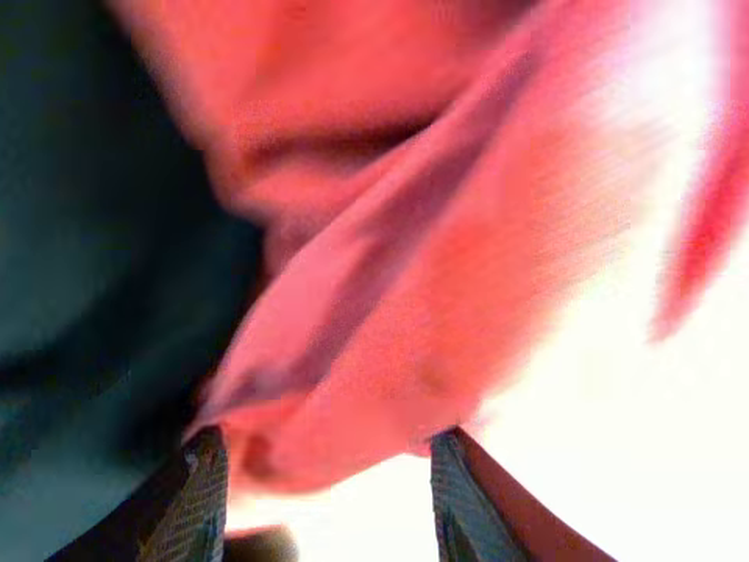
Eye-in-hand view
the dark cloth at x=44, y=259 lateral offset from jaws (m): left: 0.057
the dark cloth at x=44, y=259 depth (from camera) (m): 0.102
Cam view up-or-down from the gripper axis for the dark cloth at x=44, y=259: up
